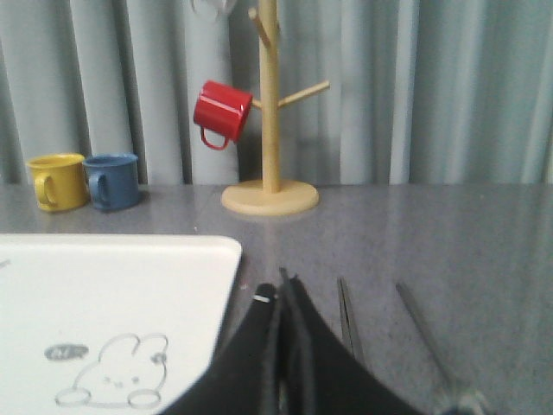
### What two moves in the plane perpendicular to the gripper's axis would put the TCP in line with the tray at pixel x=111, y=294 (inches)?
Go 6.0 in to the left and 5.8 in down.

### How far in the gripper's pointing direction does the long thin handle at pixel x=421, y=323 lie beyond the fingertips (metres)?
Still 0.189 m.

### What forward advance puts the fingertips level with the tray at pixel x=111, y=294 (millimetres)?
234 mm ahead.

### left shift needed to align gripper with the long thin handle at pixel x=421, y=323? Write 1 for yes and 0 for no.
0

